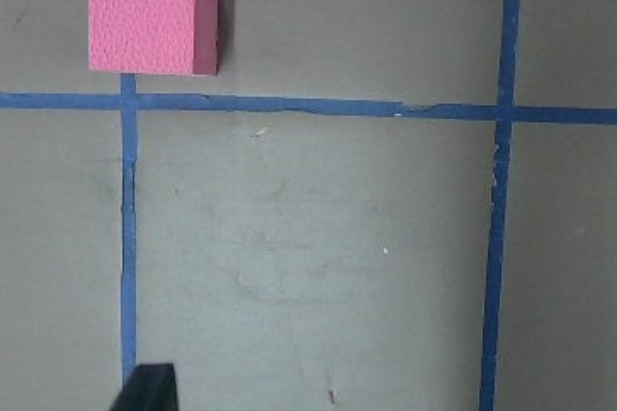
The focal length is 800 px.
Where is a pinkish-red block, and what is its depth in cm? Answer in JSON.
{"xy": [150, 14], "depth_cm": 44.3}
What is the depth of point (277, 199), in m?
0.514
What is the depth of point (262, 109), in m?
0.506
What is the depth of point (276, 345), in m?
0.528
